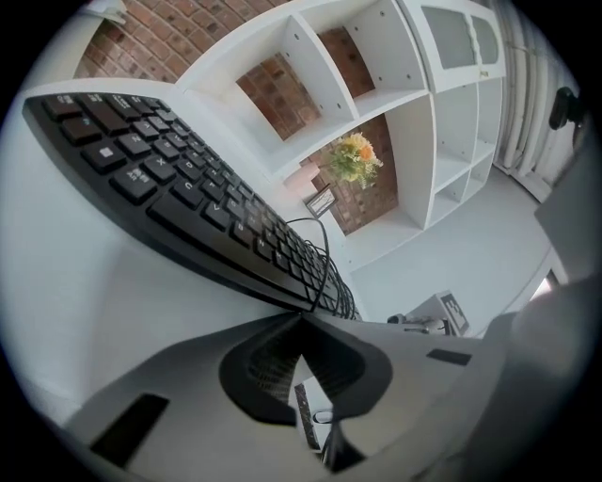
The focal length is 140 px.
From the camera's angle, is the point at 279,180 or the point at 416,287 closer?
the point at 279,180

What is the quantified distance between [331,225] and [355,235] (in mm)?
216

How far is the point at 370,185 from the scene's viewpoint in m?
0.747

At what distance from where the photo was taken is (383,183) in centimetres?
74.4

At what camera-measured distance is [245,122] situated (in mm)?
351

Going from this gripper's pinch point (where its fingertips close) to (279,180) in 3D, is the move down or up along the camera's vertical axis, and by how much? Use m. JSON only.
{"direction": "up", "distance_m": 0.242}

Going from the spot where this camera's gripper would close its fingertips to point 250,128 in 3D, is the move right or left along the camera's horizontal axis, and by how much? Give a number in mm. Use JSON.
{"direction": "left", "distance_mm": 164}

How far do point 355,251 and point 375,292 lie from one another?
0.267m

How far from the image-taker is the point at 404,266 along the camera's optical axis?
677mm

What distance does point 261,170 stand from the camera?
0.293 m

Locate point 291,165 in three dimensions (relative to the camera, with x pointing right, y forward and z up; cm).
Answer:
(-2.0, 29.1, 16.5)

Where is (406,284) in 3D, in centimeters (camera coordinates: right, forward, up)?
(57.9, 64.6, -24.3)

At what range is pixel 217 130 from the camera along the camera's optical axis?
0.196 metres

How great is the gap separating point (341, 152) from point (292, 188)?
0.189m

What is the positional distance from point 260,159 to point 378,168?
0.663 m

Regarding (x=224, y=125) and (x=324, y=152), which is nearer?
(x=224, y=125)

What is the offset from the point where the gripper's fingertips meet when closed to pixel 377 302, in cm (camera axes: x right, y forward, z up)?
(42.4, 58.7, -29.6)

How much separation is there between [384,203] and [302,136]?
2.565 feet

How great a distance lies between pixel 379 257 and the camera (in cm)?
75.5

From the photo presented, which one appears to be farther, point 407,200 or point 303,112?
point 407,200

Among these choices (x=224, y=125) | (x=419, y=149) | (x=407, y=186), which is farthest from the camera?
(x=407, y=186)

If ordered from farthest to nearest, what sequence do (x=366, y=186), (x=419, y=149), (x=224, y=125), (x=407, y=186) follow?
(x=366, y=186), (x=407, y=186), (x=419, y=149), (x=224, y=125)

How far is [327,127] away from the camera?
0.291m

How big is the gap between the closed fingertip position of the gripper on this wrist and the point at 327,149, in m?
0.398

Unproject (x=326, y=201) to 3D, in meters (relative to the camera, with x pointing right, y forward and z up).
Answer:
(0.127, 0.653, 0.181)

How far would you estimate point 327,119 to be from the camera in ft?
1.085

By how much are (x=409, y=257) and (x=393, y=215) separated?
0.930 ft
